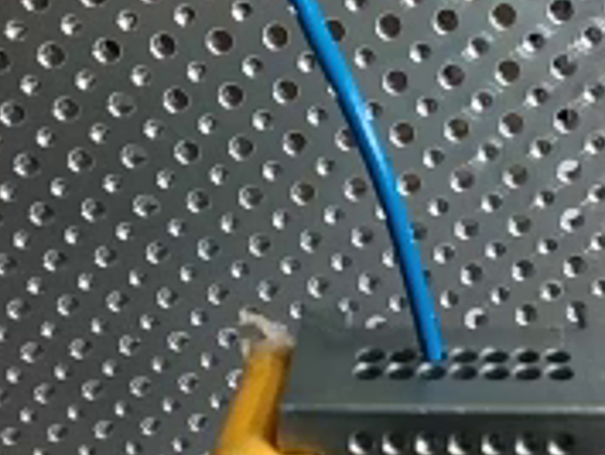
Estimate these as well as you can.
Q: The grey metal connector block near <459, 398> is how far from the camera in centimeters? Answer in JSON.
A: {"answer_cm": 11.2}
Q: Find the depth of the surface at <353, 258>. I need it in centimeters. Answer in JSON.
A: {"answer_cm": 40.0}
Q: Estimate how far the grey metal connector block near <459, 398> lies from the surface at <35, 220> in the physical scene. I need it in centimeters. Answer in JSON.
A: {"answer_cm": 32.5}
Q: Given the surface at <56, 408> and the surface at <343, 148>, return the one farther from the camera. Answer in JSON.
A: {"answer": "surface at <56, 408>"}
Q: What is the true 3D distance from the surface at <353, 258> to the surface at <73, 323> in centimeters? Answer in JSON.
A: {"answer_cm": 11.7}
